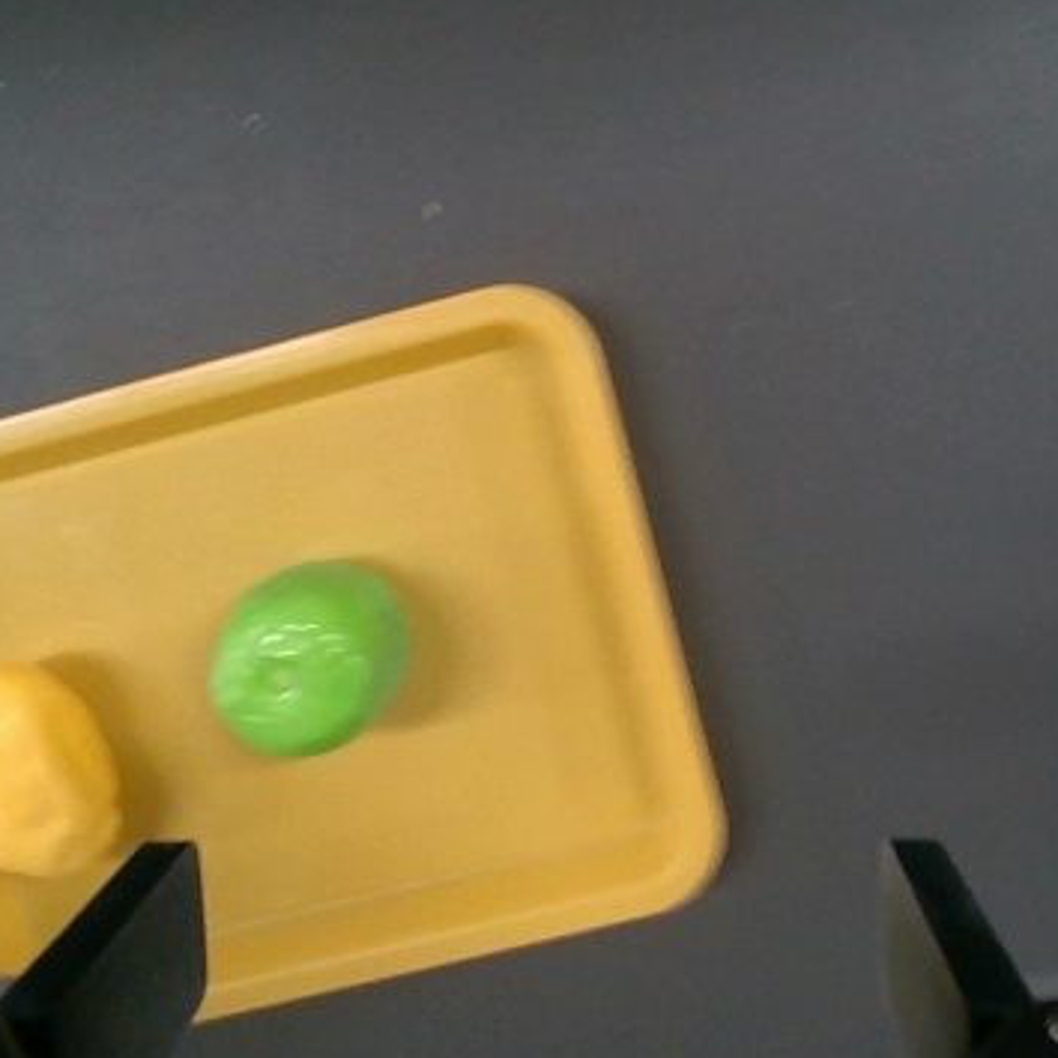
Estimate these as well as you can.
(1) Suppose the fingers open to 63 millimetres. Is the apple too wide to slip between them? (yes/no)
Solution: Yes
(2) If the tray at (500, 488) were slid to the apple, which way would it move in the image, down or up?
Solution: down
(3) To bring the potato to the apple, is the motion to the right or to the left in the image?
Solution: right
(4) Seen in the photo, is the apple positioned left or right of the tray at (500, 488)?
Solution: left
